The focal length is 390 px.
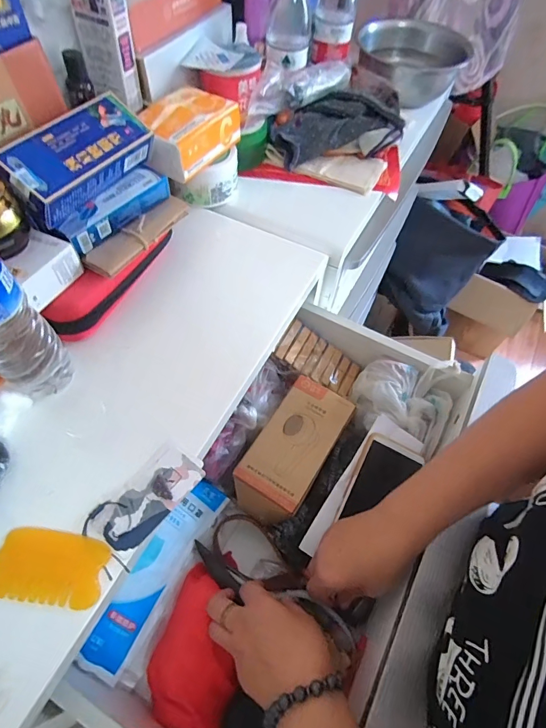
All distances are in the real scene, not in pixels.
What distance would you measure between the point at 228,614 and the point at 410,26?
3.337 ft

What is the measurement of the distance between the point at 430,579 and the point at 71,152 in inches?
21.05

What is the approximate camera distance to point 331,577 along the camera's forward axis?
1.124 feet

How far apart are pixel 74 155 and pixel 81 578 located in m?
0.390

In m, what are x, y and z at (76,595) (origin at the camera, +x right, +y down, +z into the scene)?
(-0.159, 0.189, 0.297)

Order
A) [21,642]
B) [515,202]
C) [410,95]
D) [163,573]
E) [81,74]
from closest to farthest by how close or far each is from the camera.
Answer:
[21,642] < [163,573] < [81,74] < [410,95] < [515,202]

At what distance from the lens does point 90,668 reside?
0.353 m

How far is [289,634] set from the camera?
12.31 inches

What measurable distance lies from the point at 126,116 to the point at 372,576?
0.522 metres

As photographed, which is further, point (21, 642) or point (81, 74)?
point (81, 74)

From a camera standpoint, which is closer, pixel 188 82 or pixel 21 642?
pixel 21 642

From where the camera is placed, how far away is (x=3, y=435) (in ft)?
1.168

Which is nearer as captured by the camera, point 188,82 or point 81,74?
point 81,74

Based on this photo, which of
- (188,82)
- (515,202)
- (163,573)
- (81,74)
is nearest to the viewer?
(163,573)

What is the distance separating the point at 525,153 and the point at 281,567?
5.884 ft

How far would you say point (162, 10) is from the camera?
1.640 ft

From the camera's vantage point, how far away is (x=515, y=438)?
1.101 feet

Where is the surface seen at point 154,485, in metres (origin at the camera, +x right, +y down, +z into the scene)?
(-0.110, 0.114, 0.349)

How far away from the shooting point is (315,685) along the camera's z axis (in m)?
0.271

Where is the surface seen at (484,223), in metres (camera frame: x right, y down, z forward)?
(0.648, -0.426, 1.244)

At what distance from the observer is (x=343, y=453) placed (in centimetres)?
50.0

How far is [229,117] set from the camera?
0.510m

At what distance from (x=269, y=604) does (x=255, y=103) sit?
62.3cm
